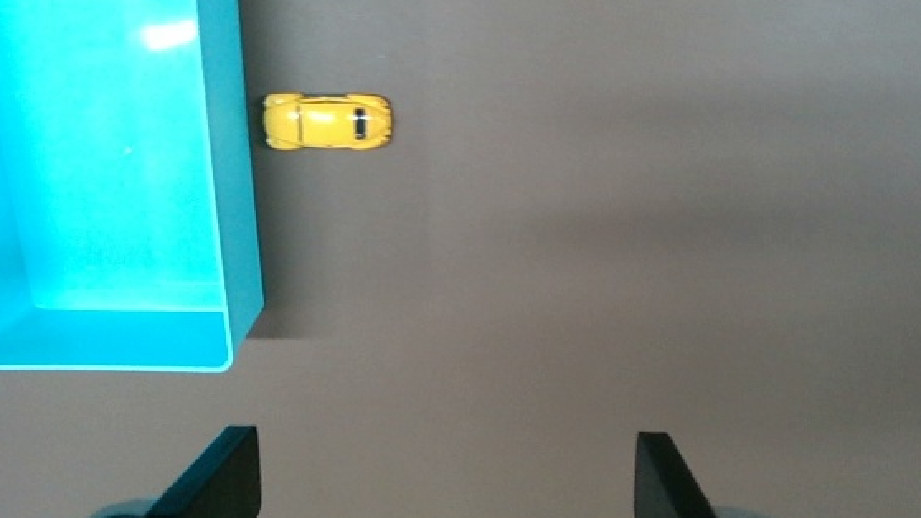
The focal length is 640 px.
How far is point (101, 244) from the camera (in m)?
0.585
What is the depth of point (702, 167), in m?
0.559
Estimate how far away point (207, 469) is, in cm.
12.9
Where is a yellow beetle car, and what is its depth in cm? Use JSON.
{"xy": [354, 121], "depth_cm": 52.6}
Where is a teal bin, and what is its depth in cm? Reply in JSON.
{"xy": [108, 251], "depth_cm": 58.7}
